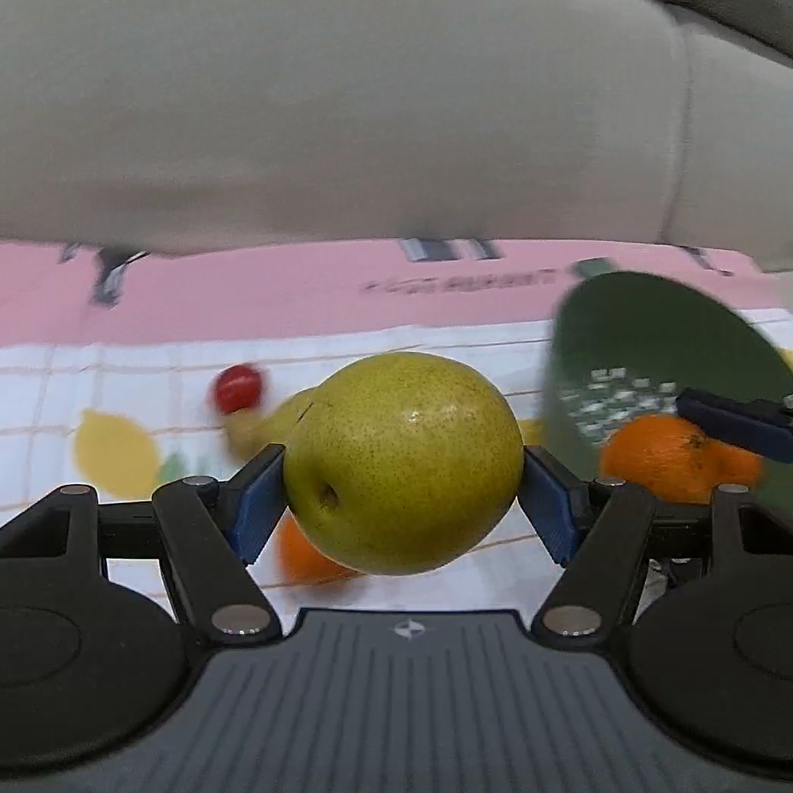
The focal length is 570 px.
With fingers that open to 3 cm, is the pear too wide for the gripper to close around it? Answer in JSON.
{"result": true}
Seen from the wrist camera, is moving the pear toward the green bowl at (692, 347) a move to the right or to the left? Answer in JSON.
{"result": "right"}
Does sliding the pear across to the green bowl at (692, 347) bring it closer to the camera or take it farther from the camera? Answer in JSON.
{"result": "farther"}
